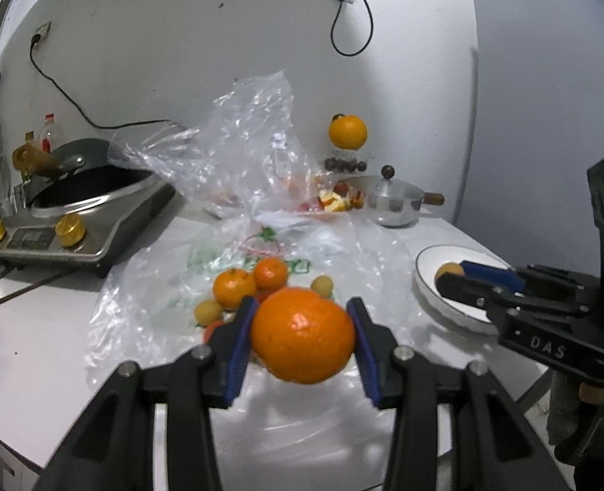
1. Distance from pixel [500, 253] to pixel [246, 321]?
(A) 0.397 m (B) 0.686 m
B
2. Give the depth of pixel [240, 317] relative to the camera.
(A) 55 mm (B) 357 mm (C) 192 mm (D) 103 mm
D
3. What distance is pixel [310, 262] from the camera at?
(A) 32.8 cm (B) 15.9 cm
A
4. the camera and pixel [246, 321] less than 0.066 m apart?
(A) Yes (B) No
B
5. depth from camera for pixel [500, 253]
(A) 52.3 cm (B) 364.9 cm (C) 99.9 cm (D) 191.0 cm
A
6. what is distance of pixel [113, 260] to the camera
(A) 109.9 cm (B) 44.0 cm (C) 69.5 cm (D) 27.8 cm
D
